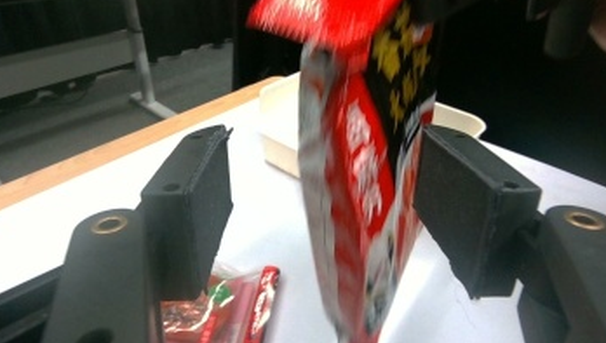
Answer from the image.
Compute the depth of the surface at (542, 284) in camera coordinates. 7.0 cm
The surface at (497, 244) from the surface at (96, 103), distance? 220.9 cm
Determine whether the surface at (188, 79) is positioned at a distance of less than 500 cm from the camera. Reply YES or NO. YES
